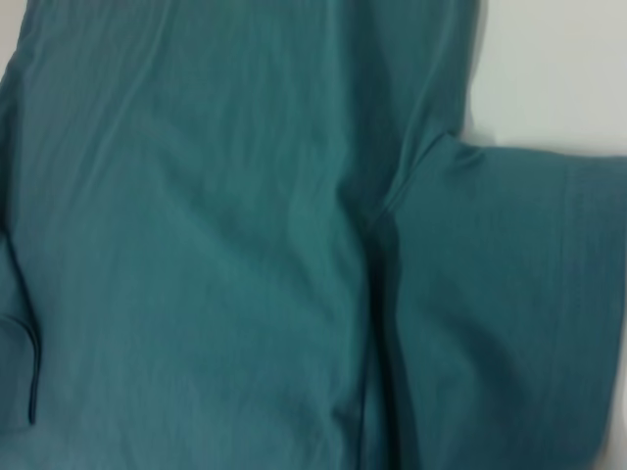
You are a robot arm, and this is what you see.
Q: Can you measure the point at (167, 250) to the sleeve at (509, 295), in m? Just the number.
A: 0.223
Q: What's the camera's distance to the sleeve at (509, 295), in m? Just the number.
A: 0.225
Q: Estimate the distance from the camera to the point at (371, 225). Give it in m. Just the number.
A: 0.270
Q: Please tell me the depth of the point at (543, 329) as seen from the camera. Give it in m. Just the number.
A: 0.214
